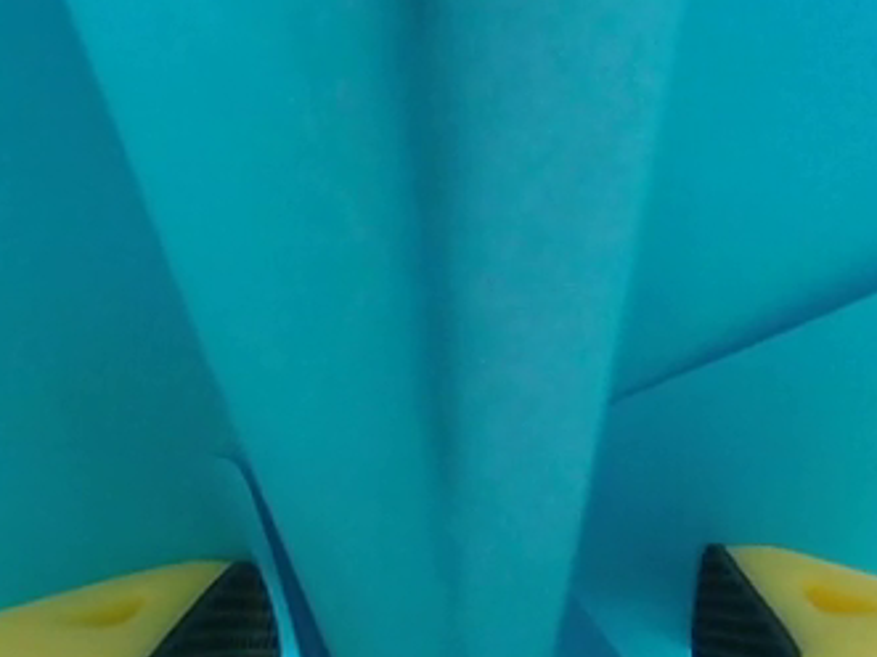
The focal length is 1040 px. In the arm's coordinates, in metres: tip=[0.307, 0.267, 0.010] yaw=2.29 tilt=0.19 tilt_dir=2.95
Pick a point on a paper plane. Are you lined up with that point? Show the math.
Paper plane: pixel (412, 99)
Spot straight below the gripper: (468, 600)
Error right in the picture: about -0.005 m
Error up in the picture: about 0.048 m
Picture right, in the arm's axes = (cos(yaw), sin(yaw)) = (cos(2.29), sin(2.29)) = (-0.659, 0.752)
Picture up, in the arm's axes = (-sin(yaw), cos(yaw)) = (-0.752, -0.659)
Move = error right * picture right + error up * picture up = -0.005 * (-0.659, 0.752) + 0.048 * (-0.752, -0.659) = (-0.033, -0.035) m
New position = tip + move = (0.307, 0.267) + (-0.033, -0.035) = (0.274, 0.232) m
Length of the move = sqrt((-0.033)^2 + (-0.035)^2) = 0.048 m
Lined up (within 0.02 m)? 0.048 >= 0.02, so no
